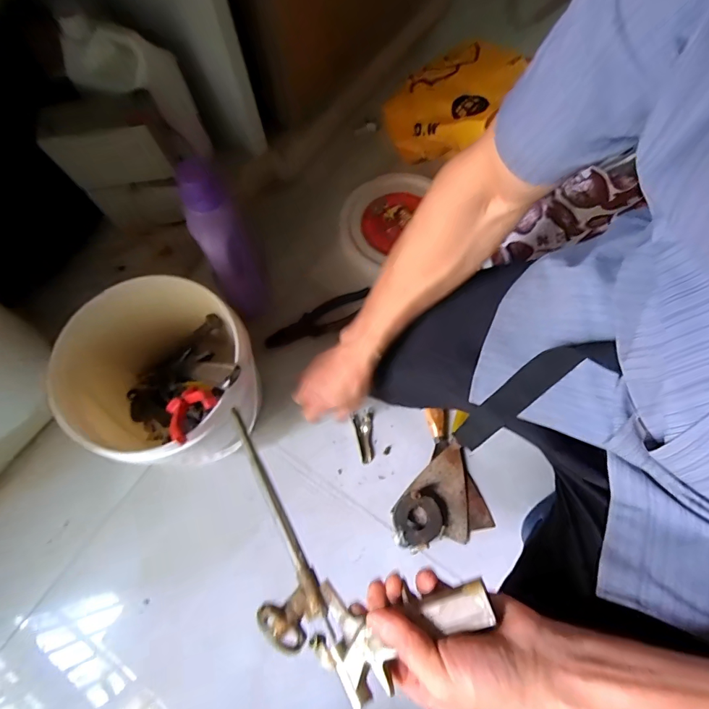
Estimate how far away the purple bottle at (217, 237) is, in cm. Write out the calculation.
Edge pixels: (183, 160), (259, 314)
Physical span across the line of sight ≈ 23.1 cm
Span in pixels = √((259 - 183)² + (314 - 160)²) = 172 px
Focal length ≈ 420 px
Distance = focal length · physical span / span in pixels = 420 · 23.1 / 172 = 56.4 cm
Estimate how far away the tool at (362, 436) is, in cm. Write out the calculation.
Edge pixels: (363, 409), (364, 464)
Physical span across the line of sight ≈ 8.5 cm
Span in pixels = √((364 - 363)² + (464 - 409)²) = 55 px
Distance = focal length · physical span / span in pixels = 420 · 8.5 / 55 = 64.9 cm
